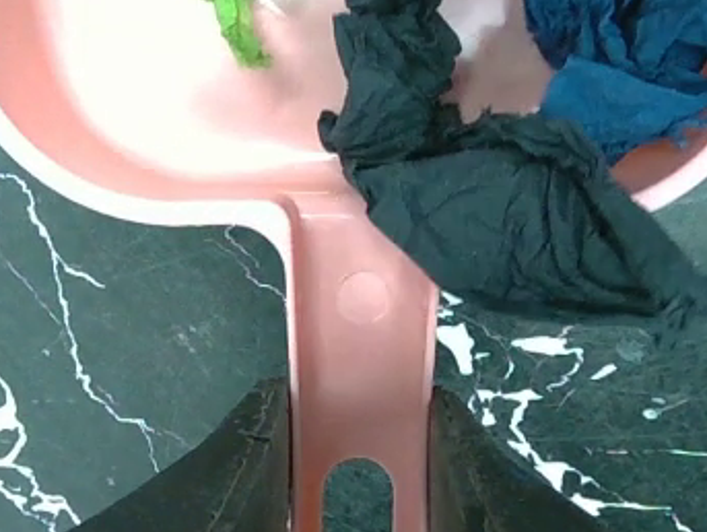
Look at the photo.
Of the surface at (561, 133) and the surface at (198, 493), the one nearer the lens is the surface at (198, 493).
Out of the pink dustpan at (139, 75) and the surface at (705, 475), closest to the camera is the pink dustpan at (139, 75).
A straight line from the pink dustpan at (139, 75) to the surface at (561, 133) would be 8 cm long.
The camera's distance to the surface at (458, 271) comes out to 12 cm.
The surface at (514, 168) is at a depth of 12 cm.
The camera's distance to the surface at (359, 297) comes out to 14 cm.
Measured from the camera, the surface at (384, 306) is 14 cm away.
